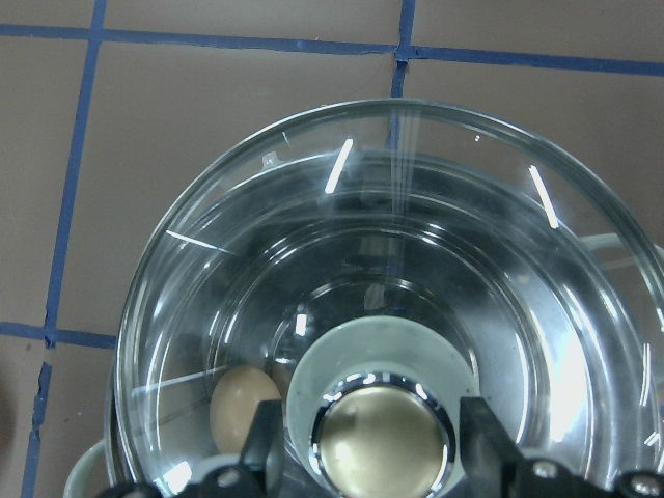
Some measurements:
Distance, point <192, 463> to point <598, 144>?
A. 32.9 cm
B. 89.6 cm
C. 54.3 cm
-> A. 32.9 cm
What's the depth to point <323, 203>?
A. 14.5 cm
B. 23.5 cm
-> B. 23.5 cm
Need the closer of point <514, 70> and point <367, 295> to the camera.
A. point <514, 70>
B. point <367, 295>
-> B. point <367, 295>
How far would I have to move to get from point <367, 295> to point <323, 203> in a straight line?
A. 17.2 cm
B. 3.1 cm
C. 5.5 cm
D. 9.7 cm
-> C. 5.5 cm
